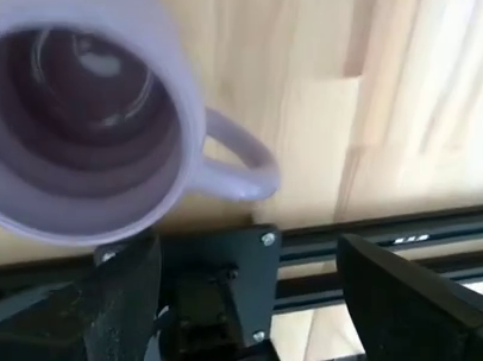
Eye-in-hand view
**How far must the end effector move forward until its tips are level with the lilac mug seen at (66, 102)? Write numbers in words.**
Ten centimetres

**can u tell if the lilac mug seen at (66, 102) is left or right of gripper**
Left

